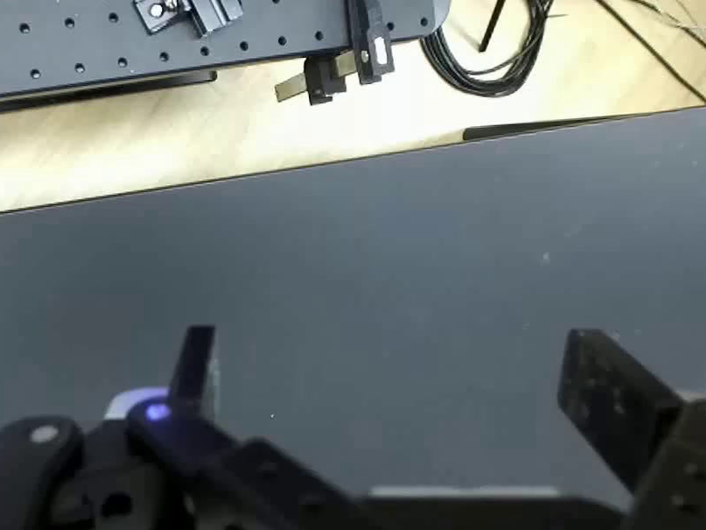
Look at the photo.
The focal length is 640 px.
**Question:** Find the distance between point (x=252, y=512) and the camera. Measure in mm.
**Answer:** About 83 mm.

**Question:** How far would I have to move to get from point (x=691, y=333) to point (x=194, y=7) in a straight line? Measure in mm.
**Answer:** Best guess: 579 mm.

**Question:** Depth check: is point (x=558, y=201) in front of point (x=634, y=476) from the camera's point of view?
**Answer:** No.

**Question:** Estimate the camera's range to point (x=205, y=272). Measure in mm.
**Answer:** Point (x=205, y=272) sits about 519 mm away.

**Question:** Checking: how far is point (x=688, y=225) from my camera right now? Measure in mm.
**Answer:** It's about 672 mm away.

